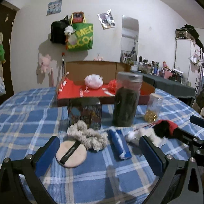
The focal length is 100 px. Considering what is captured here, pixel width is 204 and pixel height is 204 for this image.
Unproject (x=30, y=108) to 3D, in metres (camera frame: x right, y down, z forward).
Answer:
(-0.248, 0.018, 0.268)

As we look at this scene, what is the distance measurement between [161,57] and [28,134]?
6.676ft

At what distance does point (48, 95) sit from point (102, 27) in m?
1.262

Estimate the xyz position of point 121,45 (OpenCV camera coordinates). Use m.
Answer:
(0.301, -0.848, 1.239)

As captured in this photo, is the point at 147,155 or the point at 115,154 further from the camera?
the point at 115,154

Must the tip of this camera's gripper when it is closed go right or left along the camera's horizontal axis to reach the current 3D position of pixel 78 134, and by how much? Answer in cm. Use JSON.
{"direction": "left", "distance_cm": 3.7}

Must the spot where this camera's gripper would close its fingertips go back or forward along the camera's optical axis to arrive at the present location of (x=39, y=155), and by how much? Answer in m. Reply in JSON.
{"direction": "back", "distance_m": 0.068}

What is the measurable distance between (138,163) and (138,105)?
23.6cm

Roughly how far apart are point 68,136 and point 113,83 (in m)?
0.333

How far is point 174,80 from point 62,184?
175.5cm

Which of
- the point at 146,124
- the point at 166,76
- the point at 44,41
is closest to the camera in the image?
the point at 146,124

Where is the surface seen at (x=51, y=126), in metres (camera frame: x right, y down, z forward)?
(-0.124, 0.058, 0.205)

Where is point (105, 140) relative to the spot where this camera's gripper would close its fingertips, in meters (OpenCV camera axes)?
(0.011, 0.023, 0.034)

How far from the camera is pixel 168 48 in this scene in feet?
4.497

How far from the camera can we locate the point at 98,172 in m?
0.118

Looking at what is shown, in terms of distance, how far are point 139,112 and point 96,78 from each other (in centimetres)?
25.8

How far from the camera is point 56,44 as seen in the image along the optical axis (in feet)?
3.394

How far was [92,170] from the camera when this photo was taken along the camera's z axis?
0.396 ft

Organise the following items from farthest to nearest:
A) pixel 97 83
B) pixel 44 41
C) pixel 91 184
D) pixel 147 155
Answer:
pixel 44 41, pixel 97 83, pixel 91 184, pixel 147 155

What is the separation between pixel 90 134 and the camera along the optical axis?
17.3 centimetres

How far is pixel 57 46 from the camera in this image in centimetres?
104.6

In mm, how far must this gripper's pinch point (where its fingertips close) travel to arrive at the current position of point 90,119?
70

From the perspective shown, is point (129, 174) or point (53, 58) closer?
point (129, 174)

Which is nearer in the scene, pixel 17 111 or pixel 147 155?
pixel 147 155

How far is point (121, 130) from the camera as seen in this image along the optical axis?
211 millimetres

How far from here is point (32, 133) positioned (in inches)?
6.74

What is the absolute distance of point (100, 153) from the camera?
0.504 feet
